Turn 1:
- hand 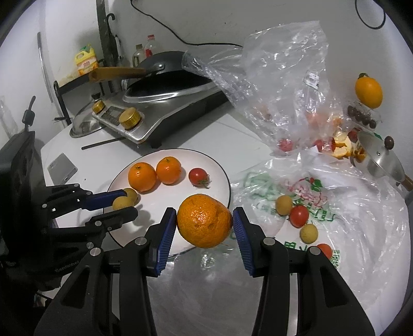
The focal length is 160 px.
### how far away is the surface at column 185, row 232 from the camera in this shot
4.2 inches

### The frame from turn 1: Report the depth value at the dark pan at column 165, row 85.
13.6 inches

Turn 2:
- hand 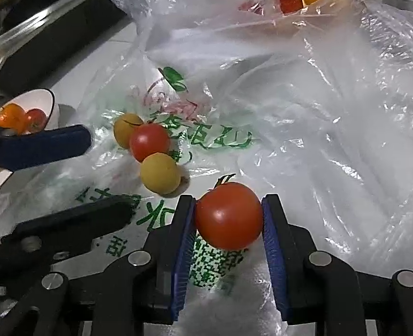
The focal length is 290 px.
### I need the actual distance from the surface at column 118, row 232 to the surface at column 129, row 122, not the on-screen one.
3.1 inches

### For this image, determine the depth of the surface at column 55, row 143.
5.5 inches

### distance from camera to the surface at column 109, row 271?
3.0 inches

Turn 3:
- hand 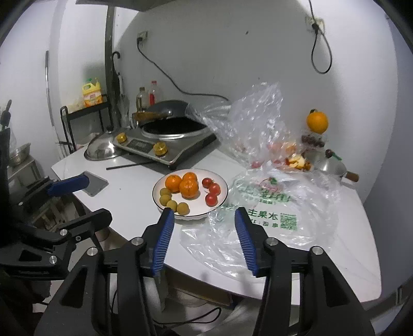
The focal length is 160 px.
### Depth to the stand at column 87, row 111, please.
31.3 inches

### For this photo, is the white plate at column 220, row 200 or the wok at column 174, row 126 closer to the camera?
the white plate

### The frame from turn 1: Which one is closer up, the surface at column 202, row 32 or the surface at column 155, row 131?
the surface at column 155, row 131

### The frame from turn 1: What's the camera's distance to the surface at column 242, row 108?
13.1 inches

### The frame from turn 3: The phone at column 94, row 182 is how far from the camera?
16.5 inches

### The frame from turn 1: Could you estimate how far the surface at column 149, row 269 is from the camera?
2.5 inches

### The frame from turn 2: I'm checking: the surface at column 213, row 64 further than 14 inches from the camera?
no

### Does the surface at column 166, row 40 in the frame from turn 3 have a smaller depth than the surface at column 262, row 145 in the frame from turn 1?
no

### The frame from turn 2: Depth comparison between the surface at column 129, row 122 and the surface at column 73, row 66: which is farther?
the surface at column 73, row 66

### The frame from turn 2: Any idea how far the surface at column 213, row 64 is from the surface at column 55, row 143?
4.1 inches

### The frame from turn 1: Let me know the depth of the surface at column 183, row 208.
4.5 inches

